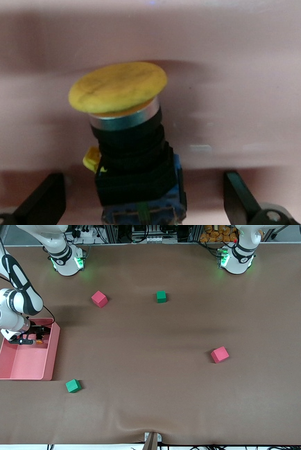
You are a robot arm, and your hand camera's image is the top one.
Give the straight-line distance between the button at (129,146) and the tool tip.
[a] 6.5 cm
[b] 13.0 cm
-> a
